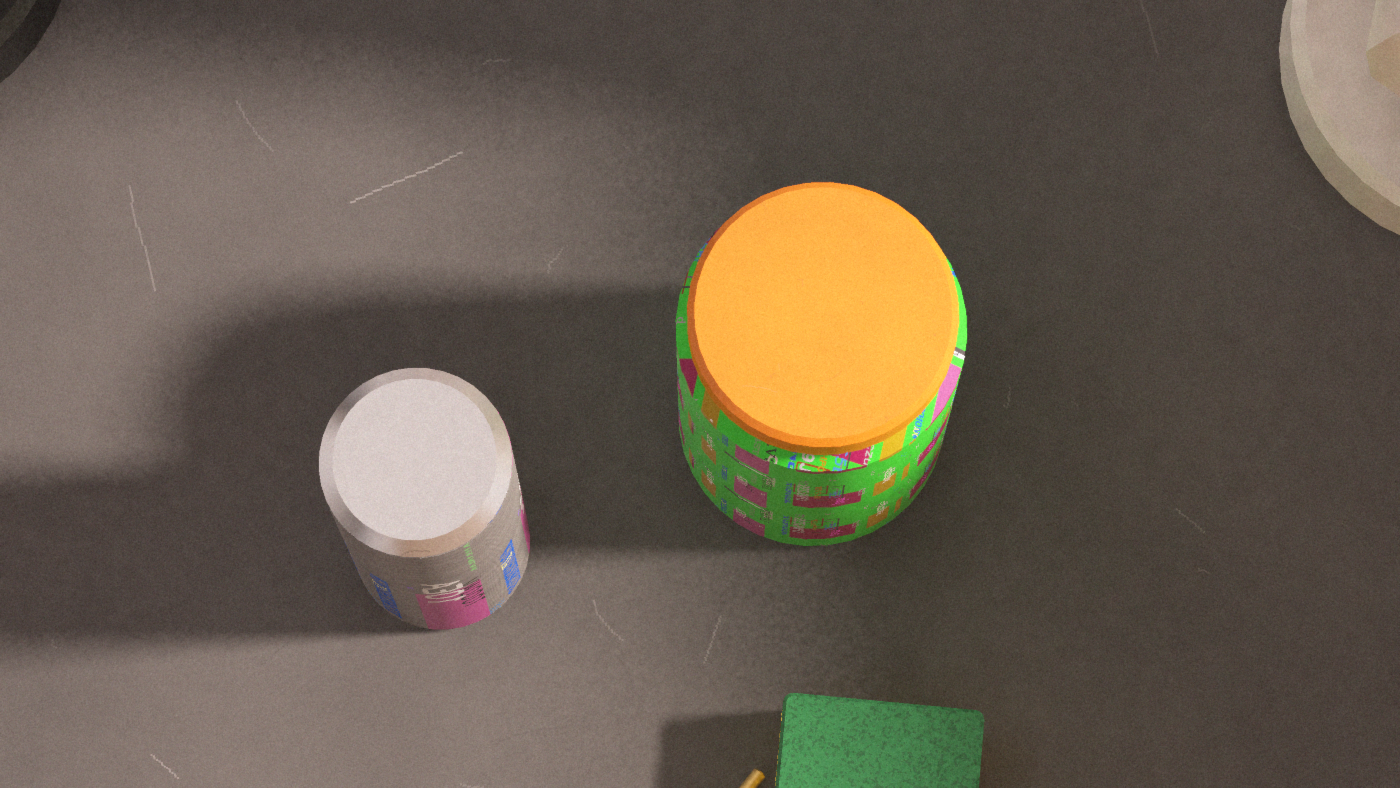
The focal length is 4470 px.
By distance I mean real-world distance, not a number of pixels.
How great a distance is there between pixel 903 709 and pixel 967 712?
1.9 cm

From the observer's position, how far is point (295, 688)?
1.342 metres

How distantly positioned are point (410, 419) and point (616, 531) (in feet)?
0.474

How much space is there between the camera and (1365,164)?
4.396 feet

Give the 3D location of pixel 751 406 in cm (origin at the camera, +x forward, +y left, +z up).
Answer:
(121.3, -1.4, -0.3)

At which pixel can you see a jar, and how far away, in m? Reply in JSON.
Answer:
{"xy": [817, 362], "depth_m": 1.216}

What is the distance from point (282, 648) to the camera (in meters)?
1.344

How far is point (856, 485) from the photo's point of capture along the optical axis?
1.257m

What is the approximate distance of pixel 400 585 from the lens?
1268 millimetres

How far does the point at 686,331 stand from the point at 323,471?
10.7 cm

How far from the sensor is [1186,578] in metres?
1.348

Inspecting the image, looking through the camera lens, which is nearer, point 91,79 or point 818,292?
point 818,292

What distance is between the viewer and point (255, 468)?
1356 millimetres

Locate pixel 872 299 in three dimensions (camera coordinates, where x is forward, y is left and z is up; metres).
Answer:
(1.220, -0.047, 0.026)

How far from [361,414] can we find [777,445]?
114 mm

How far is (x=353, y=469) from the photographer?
48.00 inches

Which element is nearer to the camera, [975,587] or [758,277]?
[758,277]
